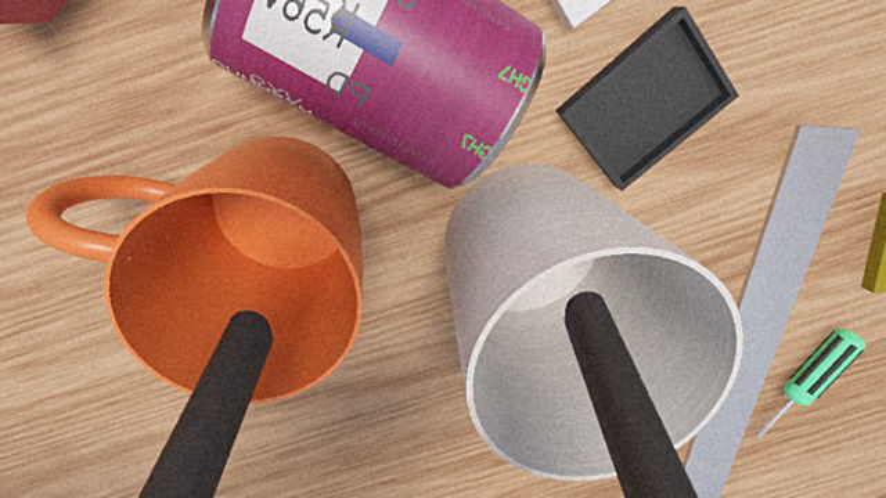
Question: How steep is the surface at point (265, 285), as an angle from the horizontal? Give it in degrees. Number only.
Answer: 84

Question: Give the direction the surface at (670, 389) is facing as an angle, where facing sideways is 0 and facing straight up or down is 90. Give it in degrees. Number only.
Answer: 2

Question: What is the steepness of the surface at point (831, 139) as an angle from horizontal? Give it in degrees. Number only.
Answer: 0

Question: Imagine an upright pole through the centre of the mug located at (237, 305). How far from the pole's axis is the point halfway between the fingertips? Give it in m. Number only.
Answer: 0.059

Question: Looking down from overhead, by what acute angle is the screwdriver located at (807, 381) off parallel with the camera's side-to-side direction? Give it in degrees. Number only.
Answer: 61

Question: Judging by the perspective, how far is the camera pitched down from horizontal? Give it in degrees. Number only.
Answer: 65

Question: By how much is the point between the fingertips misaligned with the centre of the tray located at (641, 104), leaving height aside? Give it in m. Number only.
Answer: 0.127

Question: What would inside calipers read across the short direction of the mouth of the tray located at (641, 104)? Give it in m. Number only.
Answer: 0.047

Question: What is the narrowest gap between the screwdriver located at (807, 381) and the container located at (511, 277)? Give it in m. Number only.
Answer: 0.164

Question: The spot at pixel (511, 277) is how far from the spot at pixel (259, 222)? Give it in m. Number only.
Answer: 0.150

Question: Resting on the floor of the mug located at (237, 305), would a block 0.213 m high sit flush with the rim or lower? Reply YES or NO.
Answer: NO

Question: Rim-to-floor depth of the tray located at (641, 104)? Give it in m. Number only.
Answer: 0.008

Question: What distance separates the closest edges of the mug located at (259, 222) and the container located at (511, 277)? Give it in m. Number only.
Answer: 0.037

